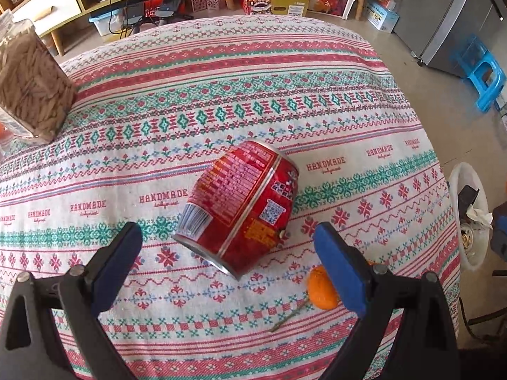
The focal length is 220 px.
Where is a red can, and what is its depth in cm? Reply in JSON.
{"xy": [240, 207], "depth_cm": 12.8}
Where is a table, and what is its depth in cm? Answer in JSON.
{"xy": [307, 92], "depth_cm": 20.3}
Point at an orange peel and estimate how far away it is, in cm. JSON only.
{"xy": [322, 289], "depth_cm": 11.1}
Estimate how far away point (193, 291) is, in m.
0.135
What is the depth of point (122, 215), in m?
0.155
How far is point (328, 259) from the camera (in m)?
0.088
